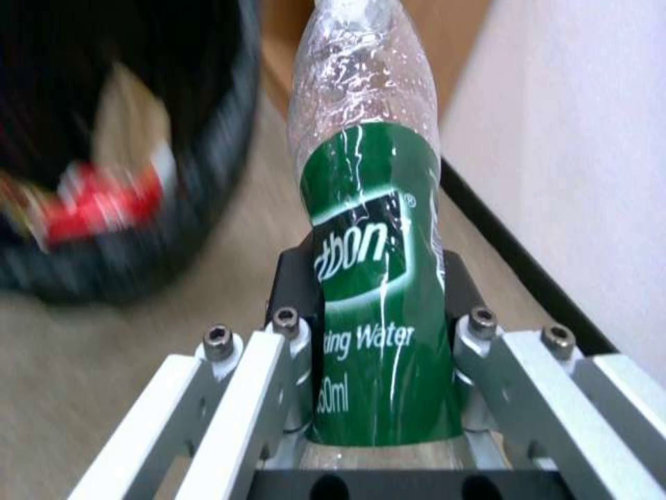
Q1. Find the real distance, not the image one, between the point at [128, 369] and the point at [262, 255]. I need it in mm. A rough figure will do. Spell it out.
A1. Two hundred twenty-six millimetres.

Q2. I want to know how far the point at [658, 64] is from the camera. I need it in mm. A rough figure will do. Spell it out.
A2. Five hundred eleven millimetres.

Q3. what is distance of the point at [568, 187] to the camera
I need it in mm. A rough figure will do. Spell it out.
A3. Six hundred thirty-eight millimetres.

Q4. Would you say the point at [64, 339] sits under 510 millimetres away from the camera?
A4. Yes.

Q5. What depth does the camera see the point at [637, 205] at in mm? A rough figure will do. Spell it out.
A5. Five hundred sixty-four millimetres.

Q6. What's the distance to the point at [504, 214] from the camera position in mm? A rough figure will do. Spell it out.
A6. Seven hundred fifty-three millimetres.

